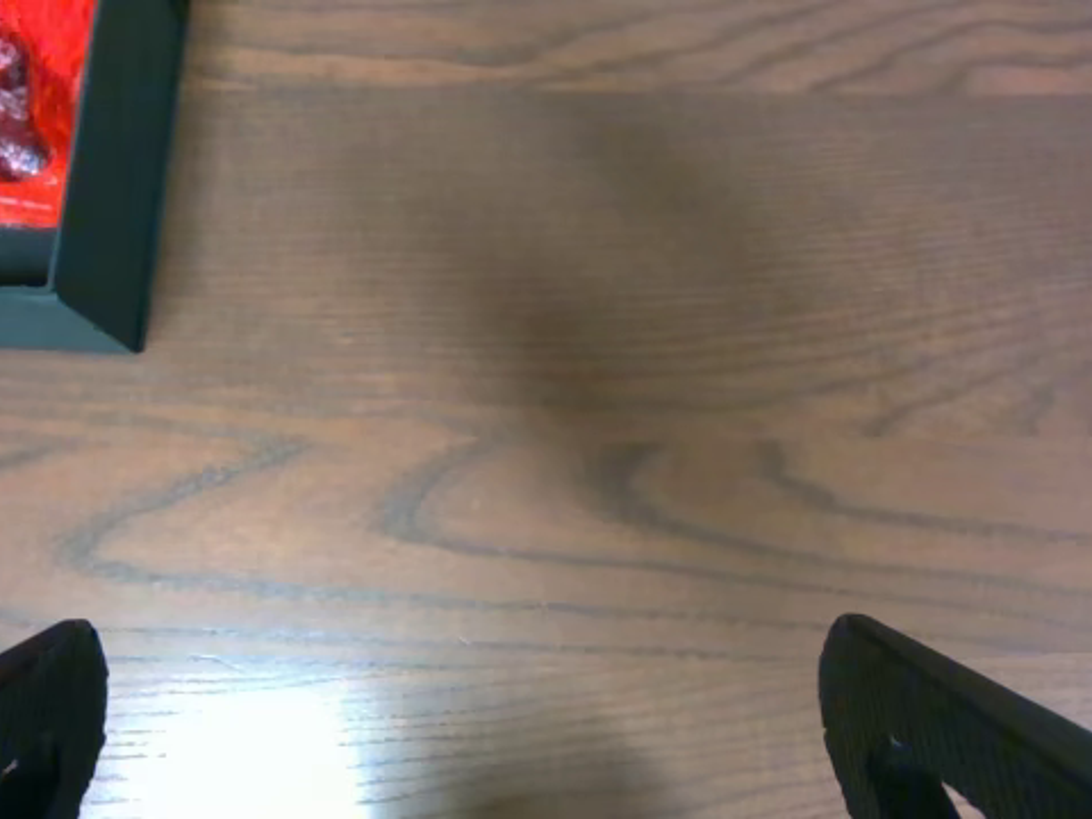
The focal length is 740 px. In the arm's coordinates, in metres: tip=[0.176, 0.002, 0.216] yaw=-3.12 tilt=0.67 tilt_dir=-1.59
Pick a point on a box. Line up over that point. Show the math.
Box: pixel (71, 280)
Where the gripper would land: (435, 612)
Offset right in the picture ≈ -0.134 m
Offset up in the picture ≈ 0.119 m
Picture right, in the arm's axes = (cos(yaw), sin(yaw)) = (cos(-3.12), sin(-3.12)) = (-1.000, -0.022)
Picture up, in the arm's axes = (-sin(yaw), cos(yaw)) = (0.022, -1.000)
Move = offset right * picture right + offset up * picture up = -0.134 * (-1.000, -0.022) + 0.119 * (0.022, -1.000) = (0.137, -0.116) m
New position = tip + move = (0.176, 0.002) + (0.137, -0.116) = (0.313, -0.114) m
Length of the move = sqrt(0.137^2 + (-0.116)^2) = 0.180 m
Lined up before moving (within 0.02 m)? 0.180 >= 0.02, so no
